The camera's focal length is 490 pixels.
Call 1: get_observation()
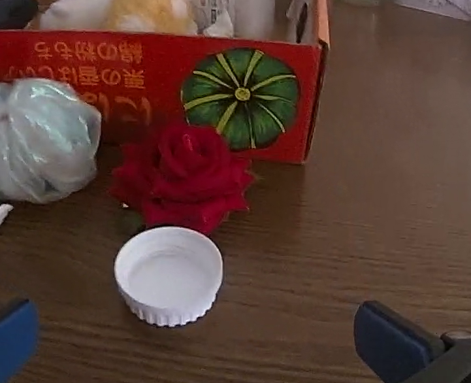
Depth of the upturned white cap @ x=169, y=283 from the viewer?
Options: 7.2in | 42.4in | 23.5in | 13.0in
7.2in
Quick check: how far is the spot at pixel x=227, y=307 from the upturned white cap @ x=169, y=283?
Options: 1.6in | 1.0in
1.0in
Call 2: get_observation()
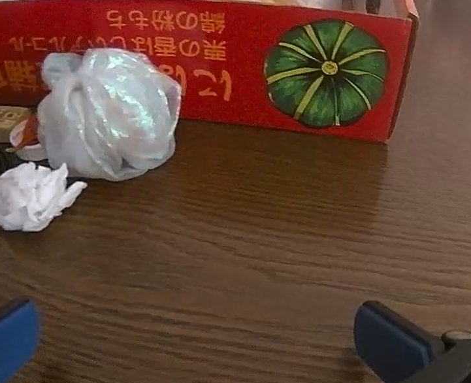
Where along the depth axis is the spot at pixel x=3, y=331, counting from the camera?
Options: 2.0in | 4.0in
4.0in
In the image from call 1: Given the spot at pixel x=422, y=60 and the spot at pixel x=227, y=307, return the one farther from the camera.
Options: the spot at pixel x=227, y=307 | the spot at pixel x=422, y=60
the spot at pixel x=422, y=60
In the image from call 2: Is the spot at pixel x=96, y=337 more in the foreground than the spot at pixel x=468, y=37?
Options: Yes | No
Yes
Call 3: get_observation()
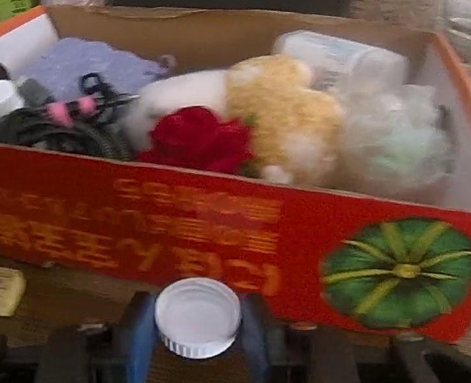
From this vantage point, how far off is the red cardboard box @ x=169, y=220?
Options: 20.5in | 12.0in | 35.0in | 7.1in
7.1in
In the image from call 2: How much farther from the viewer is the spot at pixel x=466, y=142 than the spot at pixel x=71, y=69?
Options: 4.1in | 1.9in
1.9in
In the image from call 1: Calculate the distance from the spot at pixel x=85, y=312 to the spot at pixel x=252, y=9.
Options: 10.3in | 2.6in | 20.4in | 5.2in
10.3in
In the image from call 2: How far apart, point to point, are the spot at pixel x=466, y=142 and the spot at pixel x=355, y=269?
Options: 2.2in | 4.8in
4.8in
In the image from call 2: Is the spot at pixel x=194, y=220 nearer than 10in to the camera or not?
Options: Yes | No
Yes
